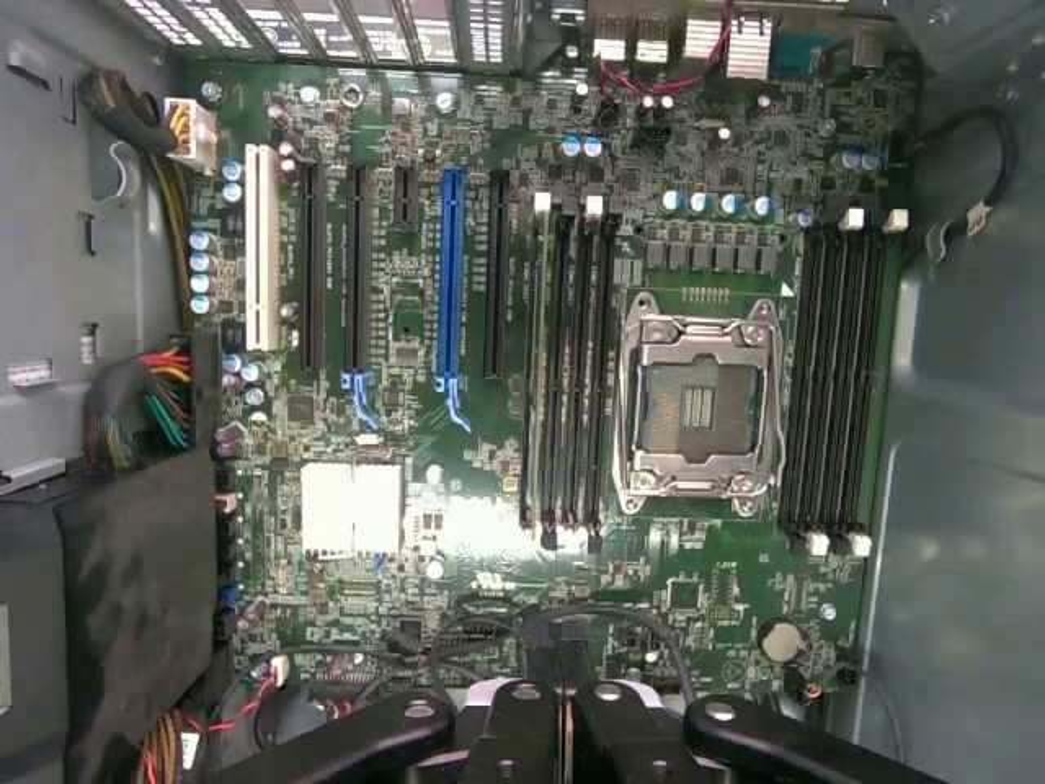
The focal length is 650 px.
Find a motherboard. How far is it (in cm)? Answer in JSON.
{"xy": [552, 325], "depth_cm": 29.4}
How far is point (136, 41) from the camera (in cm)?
24.9
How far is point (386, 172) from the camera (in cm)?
28.4
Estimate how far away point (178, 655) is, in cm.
25.2
